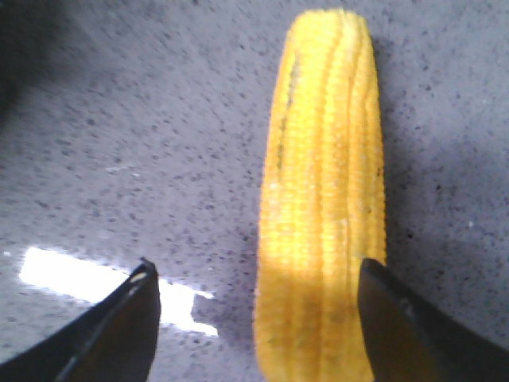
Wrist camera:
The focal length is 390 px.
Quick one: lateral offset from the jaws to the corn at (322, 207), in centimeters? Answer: right: 2.3 cm
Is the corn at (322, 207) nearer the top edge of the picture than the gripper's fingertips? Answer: yes
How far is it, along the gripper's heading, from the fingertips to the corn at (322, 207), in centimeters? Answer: 3.1 cm
